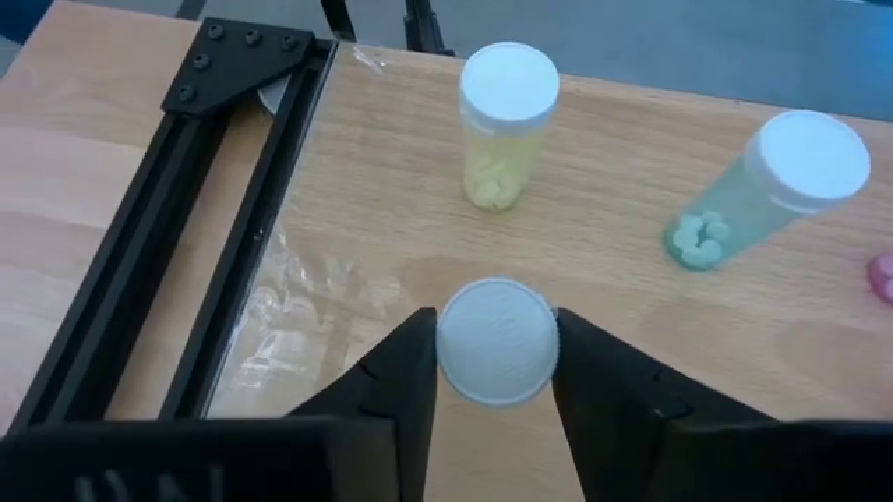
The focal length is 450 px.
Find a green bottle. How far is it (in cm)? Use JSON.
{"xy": [762, 188], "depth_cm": 11.7}
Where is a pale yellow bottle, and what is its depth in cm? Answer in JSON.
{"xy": [504, 126], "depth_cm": 12.2}
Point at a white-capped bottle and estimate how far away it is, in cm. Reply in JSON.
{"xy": [497, 342], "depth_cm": 9.4}
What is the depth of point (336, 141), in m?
0.191
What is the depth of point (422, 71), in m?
0.203
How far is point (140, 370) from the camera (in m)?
0.195
